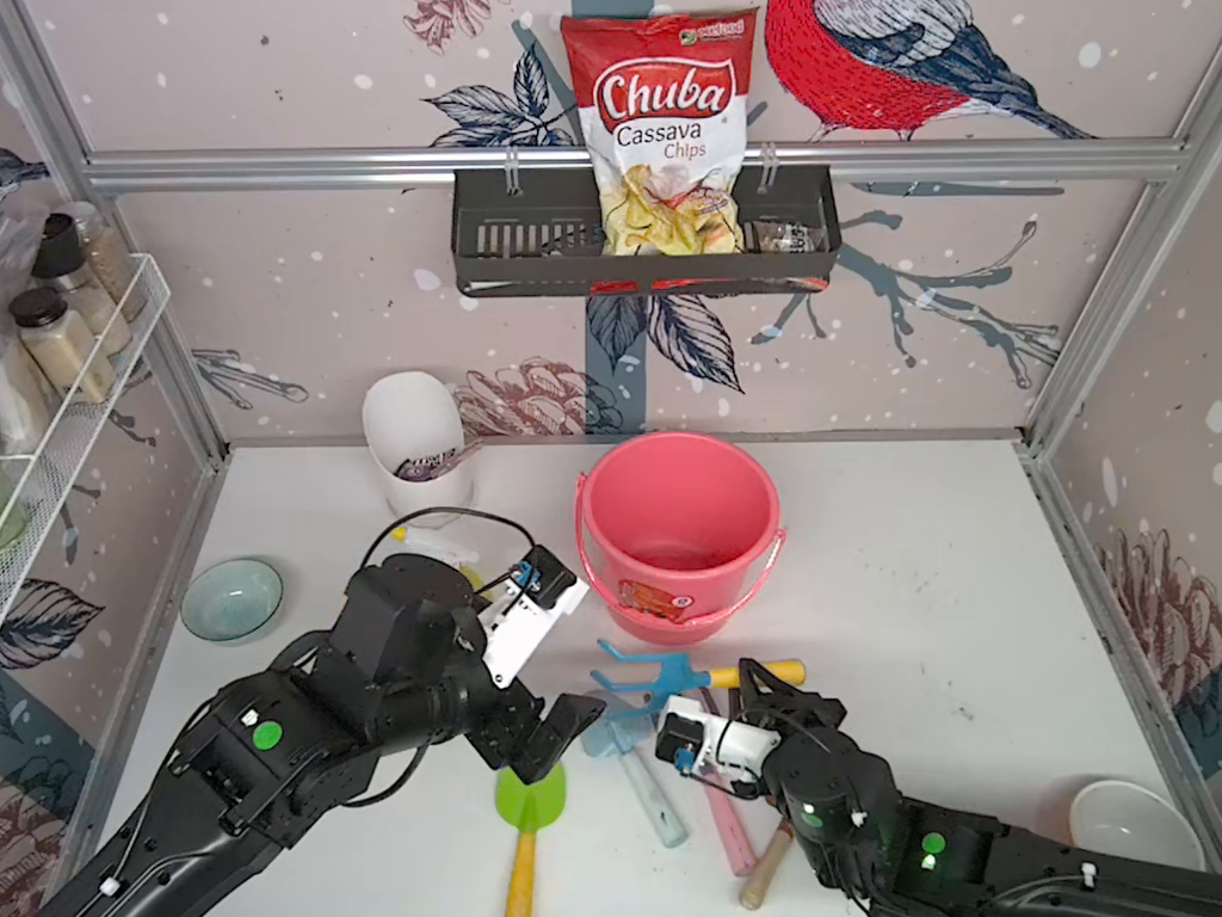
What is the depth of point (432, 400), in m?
1.067
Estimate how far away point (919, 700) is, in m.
0.989
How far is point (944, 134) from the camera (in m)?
0.966
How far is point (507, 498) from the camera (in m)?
1.167
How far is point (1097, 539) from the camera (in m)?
1.162
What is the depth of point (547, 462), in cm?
124.7
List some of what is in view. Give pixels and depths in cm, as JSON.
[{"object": "red cassava chips bag", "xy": [666, 131], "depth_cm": 83.5}]
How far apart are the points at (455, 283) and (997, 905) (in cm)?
73.9
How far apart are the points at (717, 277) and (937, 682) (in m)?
0.517
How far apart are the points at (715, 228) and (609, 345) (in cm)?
32.4
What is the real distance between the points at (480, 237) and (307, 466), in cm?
45.1
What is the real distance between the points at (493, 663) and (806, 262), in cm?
56.3
